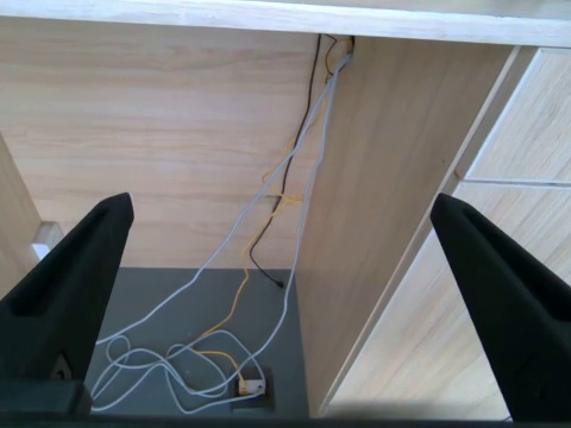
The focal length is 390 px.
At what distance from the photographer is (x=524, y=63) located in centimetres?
31.3

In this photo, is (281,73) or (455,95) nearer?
(455,95)

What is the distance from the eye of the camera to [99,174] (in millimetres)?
1006

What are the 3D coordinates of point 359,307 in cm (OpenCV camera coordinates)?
(12.3, 15.5, 67.1)

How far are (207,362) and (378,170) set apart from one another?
0.77m

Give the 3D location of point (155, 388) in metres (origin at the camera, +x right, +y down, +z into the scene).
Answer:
(-0.345, 0.466, 1.045)

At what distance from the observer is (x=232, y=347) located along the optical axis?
1.13m

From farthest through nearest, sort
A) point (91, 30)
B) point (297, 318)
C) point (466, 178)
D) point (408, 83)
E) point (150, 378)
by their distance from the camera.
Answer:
point (297, 318)
point (150, 378)
point (91, 30)
point (408, 83)
point (466, 178)

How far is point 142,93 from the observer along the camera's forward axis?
0.86 metres

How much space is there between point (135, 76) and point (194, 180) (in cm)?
29.5

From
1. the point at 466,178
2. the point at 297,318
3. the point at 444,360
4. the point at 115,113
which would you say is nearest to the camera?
the point at 466,178

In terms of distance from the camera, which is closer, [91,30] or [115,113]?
[91,30]

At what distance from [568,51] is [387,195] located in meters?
0.30

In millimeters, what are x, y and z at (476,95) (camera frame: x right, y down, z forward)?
(169, -104, 370)

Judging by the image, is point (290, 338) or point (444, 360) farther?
point (290, 338)

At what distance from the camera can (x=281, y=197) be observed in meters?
1.09

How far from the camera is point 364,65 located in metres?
0.70

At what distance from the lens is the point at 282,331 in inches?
46.36

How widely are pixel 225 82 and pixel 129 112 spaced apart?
0.23 meters

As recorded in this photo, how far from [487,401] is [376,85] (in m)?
0.66

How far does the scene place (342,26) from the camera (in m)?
0.27

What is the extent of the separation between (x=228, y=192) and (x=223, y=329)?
40.8 cm

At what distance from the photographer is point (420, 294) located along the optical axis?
1.746 feet
